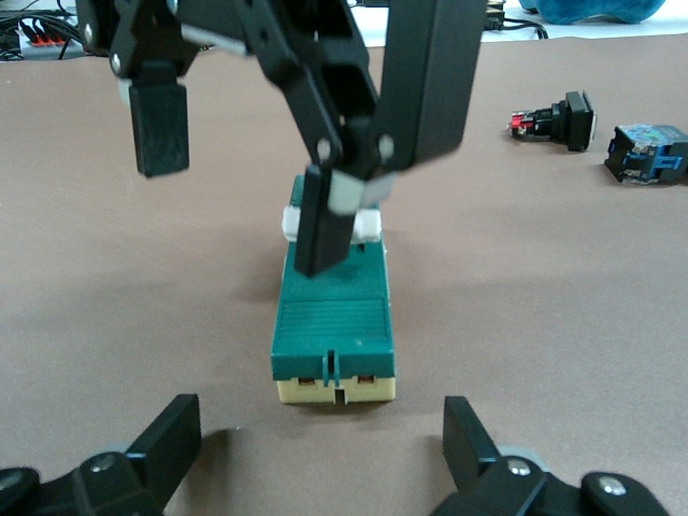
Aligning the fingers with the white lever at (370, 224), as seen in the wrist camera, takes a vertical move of 0.077 metres up.
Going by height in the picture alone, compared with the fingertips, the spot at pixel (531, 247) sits higher.
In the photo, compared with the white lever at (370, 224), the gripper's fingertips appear lower.
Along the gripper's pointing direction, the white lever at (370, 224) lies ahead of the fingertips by 0.017 metres.
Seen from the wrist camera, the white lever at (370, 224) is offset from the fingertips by 0.020 metres to the right.
